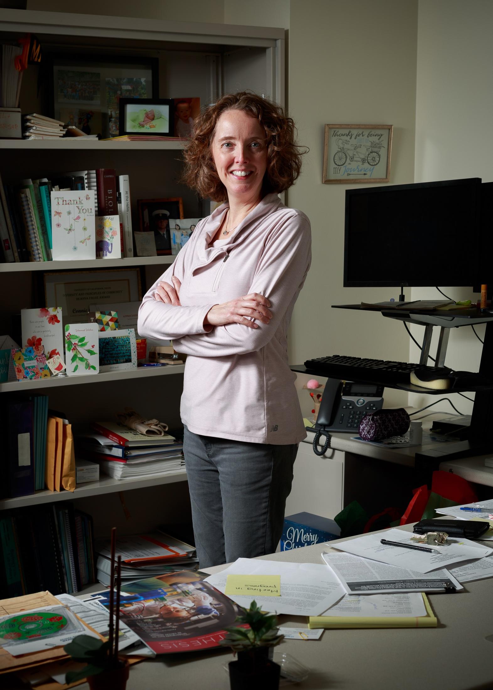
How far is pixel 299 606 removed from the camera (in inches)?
45.8

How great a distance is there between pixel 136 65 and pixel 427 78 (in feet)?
3.95

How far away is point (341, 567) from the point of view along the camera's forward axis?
1.33 meters

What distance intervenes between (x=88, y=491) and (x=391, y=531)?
4.37ft

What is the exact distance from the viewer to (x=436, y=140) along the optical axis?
2977 mm

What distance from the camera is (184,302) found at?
188cm

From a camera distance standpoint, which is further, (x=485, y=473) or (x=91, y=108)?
(x=91, y=108)

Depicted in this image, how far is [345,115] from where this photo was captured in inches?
115

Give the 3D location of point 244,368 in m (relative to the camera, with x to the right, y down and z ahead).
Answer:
(0.00, 0.06, 1.68)

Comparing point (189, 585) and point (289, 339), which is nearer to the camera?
point (189, 585)

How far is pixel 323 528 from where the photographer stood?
236 centimetres

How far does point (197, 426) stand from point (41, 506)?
1.16 metres

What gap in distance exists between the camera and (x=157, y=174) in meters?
2.91

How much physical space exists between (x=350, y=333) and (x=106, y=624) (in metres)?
2.11

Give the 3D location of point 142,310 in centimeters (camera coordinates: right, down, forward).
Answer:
(-28, -9, 194)

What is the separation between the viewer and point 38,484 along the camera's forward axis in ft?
8.22

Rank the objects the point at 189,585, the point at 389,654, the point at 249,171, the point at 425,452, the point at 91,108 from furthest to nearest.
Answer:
1. the point at 91,108
2. the point at 425,452
3. the point at 249,171
4. the point at 189,585
5. the point at 389,654

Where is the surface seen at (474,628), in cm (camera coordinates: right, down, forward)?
(35, 44, 111)

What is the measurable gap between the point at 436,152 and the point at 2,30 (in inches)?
68.0

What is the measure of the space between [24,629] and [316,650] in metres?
0.44

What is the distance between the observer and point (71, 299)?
273 cm

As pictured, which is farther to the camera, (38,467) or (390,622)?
(38,467)

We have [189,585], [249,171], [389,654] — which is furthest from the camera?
[249,171]
